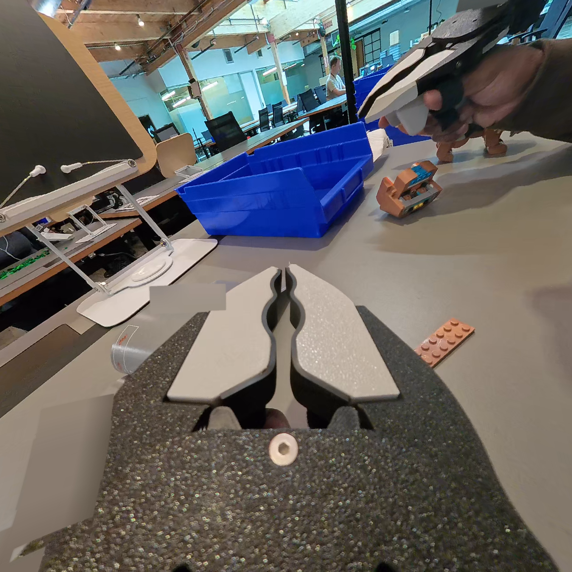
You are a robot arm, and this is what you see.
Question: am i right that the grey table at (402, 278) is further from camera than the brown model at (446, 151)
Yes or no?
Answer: No.

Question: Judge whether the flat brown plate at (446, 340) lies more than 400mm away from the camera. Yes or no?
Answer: No.

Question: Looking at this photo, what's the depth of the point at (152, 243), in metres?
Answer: 1.90m.

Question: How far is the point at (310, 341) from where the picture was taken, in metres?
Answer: 0.08m.

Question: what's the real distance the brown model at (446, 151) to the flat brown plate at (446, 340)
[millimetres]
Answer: 389mm.

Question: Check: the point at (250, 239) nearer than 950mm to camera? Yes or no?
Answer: Yes.

